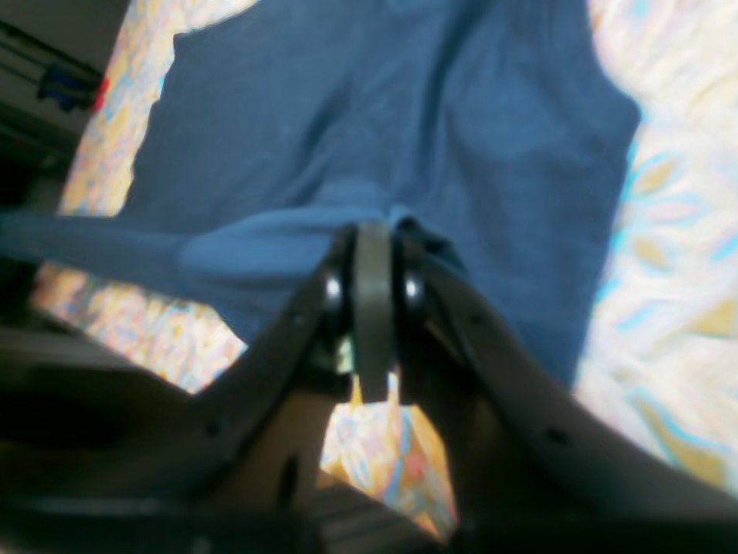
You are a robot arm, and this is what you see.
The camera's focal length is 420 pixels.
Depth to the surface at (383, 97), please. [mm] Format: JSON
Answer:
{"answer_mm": 294}
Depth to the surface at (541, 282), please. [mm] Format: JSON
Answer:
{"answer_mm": 193}
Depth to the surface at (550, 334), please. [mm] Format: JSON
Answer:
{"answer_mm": 185}
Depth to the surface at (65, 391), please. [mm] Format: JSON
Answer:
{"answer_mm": 896}
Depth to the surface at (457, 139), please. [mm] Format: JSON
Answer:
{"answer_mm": 246}
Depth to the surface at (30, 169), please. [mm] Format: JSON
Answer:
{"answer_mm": 2346}
